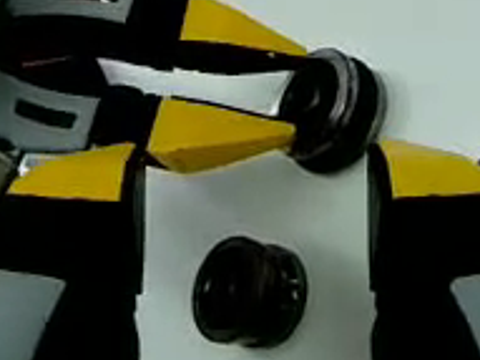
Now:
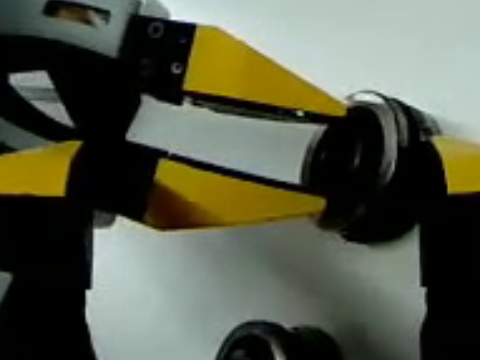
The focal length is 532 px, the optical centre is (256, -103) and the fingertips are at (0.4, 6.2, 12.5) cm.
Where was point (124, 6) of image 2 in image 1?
out of view
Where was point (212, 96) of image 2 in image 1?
[203, 43]
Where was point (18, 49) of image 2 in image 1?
[37, 23]
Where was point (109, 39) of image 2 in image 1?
[118, 10]
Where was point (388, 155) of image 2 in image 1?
[339, 101]
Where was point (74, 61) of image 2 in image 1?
[89, 18]
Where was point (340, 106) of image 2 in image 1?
[305, 53]
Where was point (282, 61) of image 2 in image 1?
[262, 21]
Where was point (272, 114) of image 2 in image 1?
[252, 63]
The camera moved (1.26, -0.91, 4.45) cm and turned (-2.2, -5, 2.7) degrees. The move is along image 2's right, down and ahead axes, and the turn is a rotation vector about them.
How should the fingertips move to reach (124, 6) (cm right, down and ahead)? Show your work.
In image 1: out of view, so can't triangulate
Depth by eye: about 15.8 cm
Right of the camera: about -4.1 cm
Down from the camera: about 3.3 cm
Offset = (right, down, depth) - fingertips = (-4.1, 3.3, 15.8) - (0.4, 6.2, 12.5) = (-4.5, -2.9, 3.3) cm
Between the fingers? no
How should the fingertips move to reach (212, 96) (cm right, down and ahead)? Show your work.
In image 1: (203, 43)
Lens distortion: significant, but it mostly cancels in the depth
Corrected for the turn = (203, 43) rotated by (2.2, 5, -2.7) degrees = (256, 22)
Parallax in y = 22 - 96 = -74 px
Pixels from centre = 22 - (-103) = 125 px
Depth = (focal length * move down - pixels from centre * move ahead) / parallax = (532 * (-0.91) - 125 * 4.45) / (-74) = (-484.12 - 556.25) / (-74) = -1040.37 / (-74) = 14.1 cm
Right of the camera: about -1.2 cm
Down from the camera: about 5.6 cm
Offset = (right, down, depth) - fingertips = (-1.2, 5.6, 14.1) - (0.4, 6.2, 12.5) = (-1.6, -0.6, 1.6) cm
Between the fingers? no
